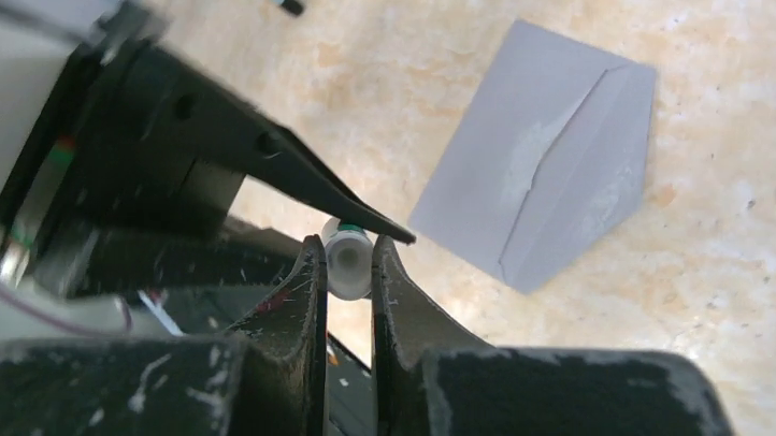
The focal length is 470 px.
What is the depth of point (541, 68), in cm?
42.3
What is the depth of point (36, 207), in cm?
11.3
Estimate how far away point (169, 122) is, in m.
0.116
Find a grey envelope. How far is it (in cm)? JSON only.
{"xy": [533, 188], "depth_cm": 41.3}
